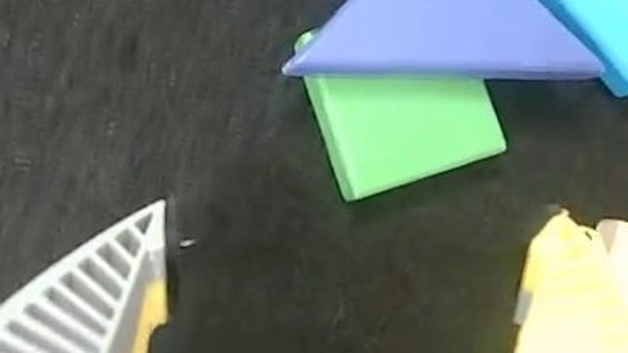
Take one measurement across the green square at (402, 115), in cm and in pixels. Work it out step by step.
Actual size ≈ 3.5 cm
Endpoints: (324, 141), (486, 89)
Size in the image = √((486 - 324)² + (141 - 89)²) = 170 px
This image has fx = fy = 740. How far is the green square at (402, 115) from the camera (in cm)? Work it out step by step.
Depth = focal length · actual size / size in the image = 740 · 3.5 / 170 = 15.2 cm
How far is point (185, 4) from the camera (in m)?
0.160
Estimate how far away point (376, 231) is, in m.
0.156
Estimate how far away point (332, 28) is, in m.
0.143
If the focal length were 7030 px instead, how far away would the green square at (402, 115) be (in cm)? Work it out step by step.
Depth = focal length · actual size / size in the image = 7030 · 3.5 / 170 = 144.7 cm
